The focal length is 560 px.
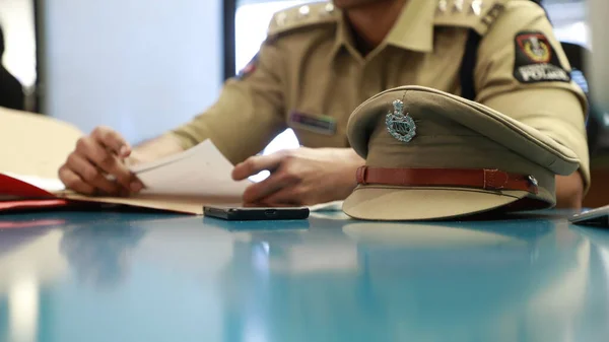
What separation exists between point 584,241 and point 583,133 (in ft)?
1.21

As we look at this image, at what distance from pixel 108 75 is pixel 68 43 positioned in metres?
0.16

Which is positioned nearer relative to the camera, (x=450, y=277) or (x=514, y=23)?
(x=450, y=277)

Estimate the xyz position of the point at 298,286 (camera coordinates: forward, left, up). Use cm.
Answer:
(23, 0, -5)

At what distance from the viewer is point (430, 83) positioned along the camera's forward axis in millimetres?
854

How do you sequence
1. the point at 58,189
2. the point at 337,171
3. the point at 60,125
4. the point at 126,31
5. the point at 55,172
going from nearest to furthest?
the point at 337,171 → the point at 58,189 → the point at 55,172 → the point at 60,125 → the point at 126,31

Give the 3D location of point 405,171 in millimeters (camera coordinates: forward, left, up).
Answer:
(497, -89, 0)

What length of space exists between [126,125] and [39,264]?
1.59 m

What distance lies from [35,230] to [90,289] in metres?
0.25

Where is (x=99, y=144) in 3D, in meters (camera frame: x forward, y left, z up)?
(0.75, 0.27, 0.04)

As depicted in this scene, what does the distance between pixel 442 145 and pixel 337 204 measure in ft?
0.56

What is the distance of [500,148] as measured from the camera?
47 cm

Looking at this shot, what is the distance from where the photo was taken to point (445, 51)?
0.85m

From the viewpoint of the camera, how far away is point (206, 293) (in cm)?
22

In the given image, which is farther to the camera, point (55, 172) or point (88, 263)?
point (55, 172)

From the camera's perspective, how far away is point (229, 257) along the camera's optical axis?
305 mm

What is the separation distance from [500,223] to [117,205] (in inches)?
17.0

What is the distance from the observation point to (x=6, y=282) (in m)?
0.24

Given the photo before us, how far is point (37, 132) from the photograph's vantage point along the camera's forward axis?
1.08 meters

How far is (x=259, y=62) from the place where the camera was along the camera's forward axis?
3.88 ft

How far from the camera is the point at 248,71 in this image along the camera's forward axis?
3.91 feet

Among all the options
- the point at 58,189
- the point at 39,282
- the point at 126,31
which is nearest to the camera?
the point at 39,282

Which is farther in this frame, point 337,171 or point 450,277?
point 337,171
